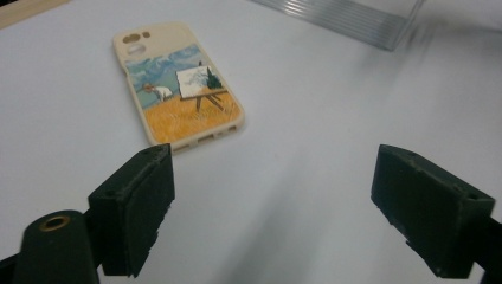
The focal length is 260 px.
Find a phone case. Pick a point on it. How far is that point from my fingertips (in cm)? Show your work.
Where the fingertips would meet: pixel (273, 159), depth ≈ 11.4 cm
Phone case: pixel (191, 111), depth ≈ 21.6 cm
Ahead = object depth - fingertip depth = 21.6 - 11.4 = 10.2 cm
Right of the fingertips ≈ -6.0 cm
Down from the fingertips ≈ -3.3 cm
Total distance = sqrt(ahead^2 + right^2 + down^2) = sqrt(10.2^2 + (-6.0)^2 + (-3.3)^2) = 12.3 cm
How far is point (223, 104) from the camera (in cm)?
22.3
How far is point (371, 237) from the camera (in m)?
0.177
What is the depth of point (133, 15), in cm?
31.3
